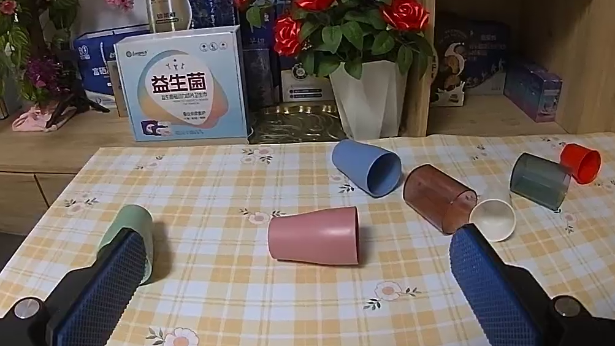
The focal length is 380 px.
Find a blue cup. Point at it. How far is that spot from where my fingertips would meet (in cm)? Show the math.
Where the fingertips would meet: at (294, 218), depth ≈ 13.1 cm
Blue cup: at (381, 165), depth ≈ 58.6 cm
Forward = object depth - fingertip depth = 58.6 - 13.1 = 45.5 cm
Right of the fingertips ≈ 13.7 cm
Down from the fingertips ≈ 3.7 cm
Straight-line distance = √(forward² + right² + down²) = √(45.5² + 13.7² + 3.7²) = 47.7 cm
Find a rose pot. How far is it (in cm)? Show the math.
Location: (371, 103)
Edges: (337, 104), (403, 96)
Span in pixels = √((403 - 337)² + (104 - 96)²) = 66 px
Physical span ≈ 13.2 cm
Distance = focal length · physical span / span in pixels = 380 · 13.2 / 66 = 76.0 cm
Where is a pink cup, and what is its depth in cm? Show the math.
Location: (320, 237)
Edges: (312, 211), (314, 263)
Span in pixels = √((314 - 312)² + (263 - 211)²) = 52 px
Physical span ≈ 6.2 cm
Distance = focal length · physical span / span in pixels = 380 · 6.2 / 52 = 45.3 cm
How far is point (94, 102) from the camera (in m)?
1.001
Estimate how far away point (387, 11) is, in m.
0.566
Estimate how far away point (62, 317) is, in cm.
6.5
